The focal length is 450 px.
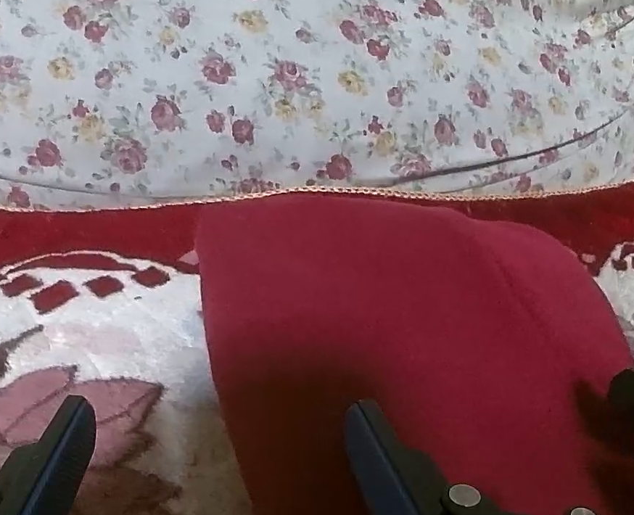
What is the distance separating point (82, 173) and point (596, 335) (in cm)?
38.9

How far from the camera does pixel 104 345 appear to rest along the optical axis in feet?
0.687

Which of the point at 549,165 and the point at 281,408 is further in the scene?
the point at 549,165

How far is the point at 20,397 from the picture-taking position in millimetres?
169

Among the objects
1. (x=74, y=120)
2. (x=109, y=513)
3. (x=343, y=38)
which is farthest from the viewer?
(x=343, y=38)

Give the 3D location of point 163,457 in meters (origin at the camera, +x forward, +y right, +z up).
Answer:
(0.162, -0.060, -0.082)

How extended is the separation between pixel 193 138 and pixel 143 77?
7.0 cm

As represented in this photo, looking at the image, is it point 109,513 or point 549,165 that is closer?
point 109,513

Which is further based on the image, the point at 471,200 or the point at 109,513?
the point at 471,200

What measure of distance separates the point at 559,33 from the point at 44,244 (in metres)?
0.643

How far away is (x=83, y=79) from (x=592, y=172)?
1.870 ft

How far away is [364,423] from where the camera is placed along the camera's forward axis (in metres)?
0.104

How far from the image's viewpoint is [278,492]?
118 millimetres

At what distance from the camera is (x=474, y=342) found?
0.540ft

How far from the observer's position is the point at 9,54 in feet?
1.016

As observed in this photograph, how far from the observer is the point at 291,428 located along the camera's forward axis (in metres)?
0.133

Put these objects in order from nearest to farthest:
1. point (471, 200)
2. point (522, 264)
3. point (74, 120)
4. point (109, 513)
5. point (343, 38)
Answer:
1. point (109, 513)
2. point (522, 264)
3. point (74, 120)
4. point (343, 38)
5. point (471, 200)

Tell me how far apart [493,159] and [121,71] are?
366 mm

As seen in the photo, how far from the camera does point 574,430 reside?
144mm

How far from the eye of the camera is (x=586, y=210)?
1.487ft

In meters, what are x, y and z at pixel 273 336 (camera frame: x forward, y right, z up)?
(0.161, -0.016, -0.029)

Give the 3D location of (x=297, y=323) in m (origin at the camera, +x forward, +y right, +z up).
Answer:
(0.164, -0.007, -0.024)

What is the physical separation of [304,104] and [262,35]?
0.241 feet
